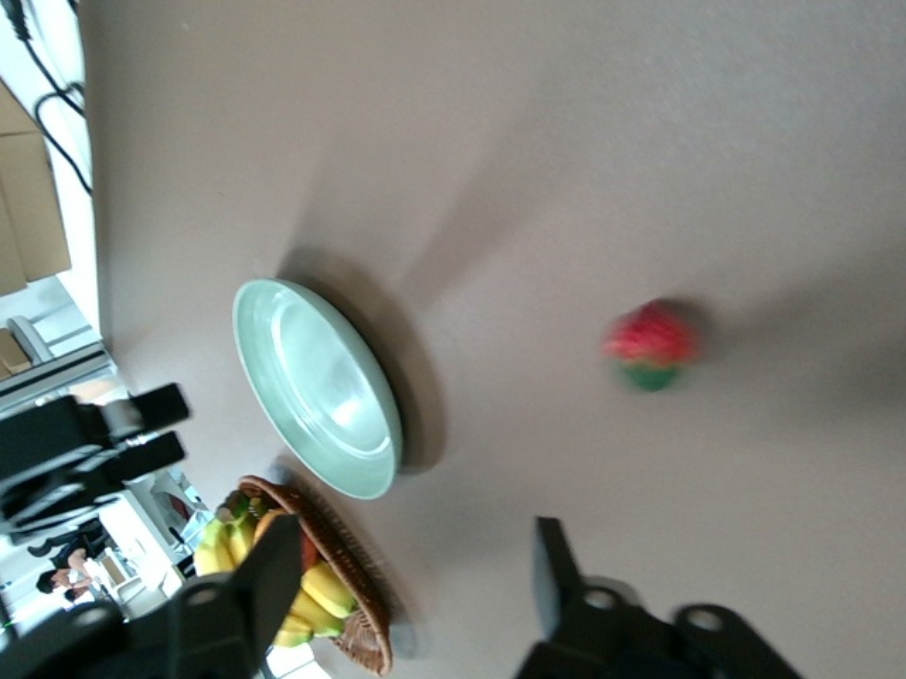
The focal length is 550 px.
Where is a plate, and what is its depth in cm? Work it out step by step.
Position in the image: (313, 371)
Edges: (251, 281), (388, 487)
Span in pixels = sqrt((388 - 251)^2 + (487 - 281)^2) = 247 px
Actual span ≈ 19.5 cm
Distance from the camera = focal length * actual span / span in pixels = 550 * 19.5 / 247 = 43.4 cm
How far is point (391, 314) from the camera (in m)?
0.362
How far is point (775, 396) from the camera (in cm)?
21.4
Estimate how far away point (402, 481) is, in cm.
45.6
